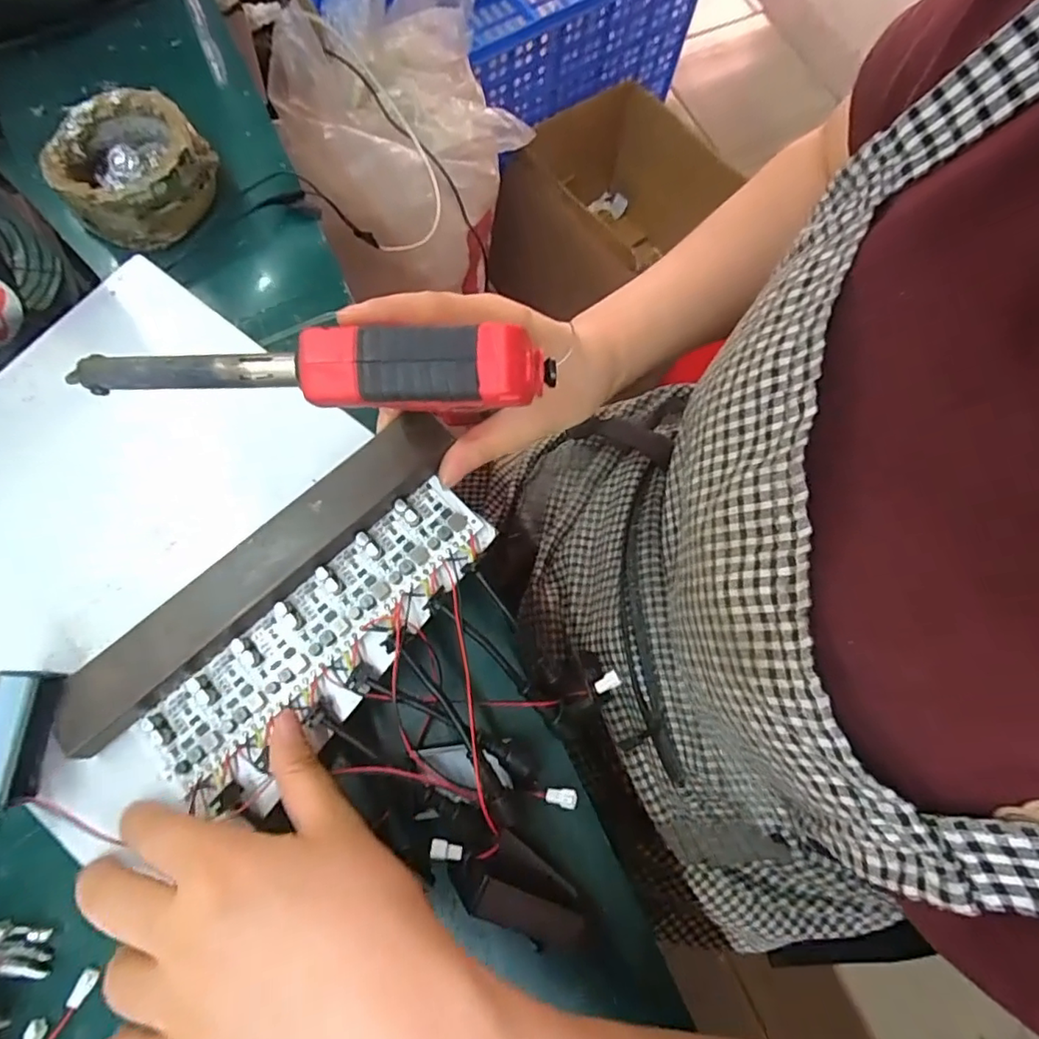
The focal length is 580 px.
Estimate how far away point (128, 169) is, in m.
0.334
